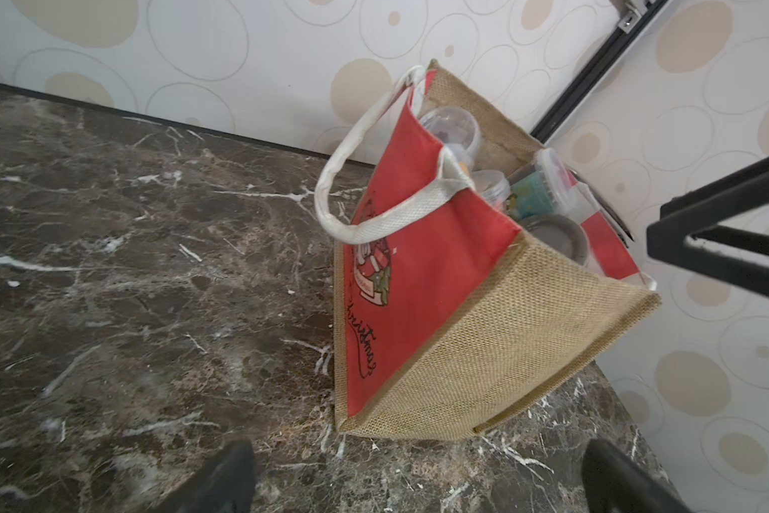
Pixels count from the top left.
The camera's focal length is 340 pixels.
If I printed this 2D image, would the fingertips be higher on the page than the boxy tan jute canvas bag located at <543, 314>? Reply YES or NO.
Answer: NO
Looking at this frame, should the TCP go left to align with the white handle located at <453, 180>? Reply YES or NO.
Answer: NO
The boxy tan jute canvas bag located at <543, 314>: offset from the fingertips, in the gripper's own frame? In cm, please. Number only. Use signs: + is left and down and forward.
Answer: (-8.6, 4.1, 12.9)
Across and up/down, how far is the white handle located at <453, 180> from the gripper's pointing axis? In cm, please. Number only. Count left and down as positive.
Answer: (-2.2, -4.0)
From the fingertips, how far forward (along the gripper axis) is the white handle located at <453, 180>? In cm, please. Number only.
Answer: 14.5
